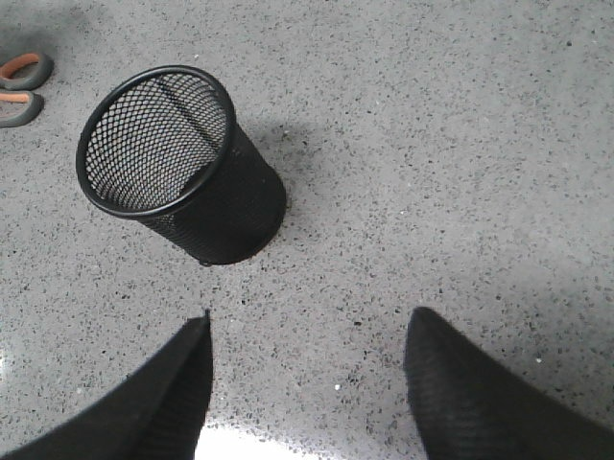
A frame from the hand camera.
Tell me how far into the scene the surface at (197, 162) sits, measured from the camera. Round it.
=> approximately 33 cm
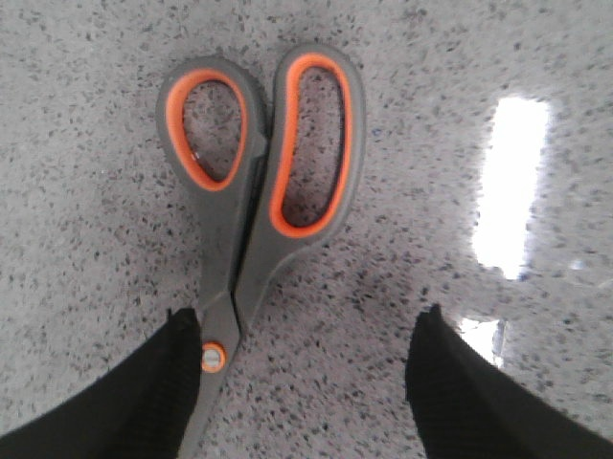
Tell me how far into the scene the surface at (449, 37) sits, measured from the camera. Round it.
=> approximately 17 cm
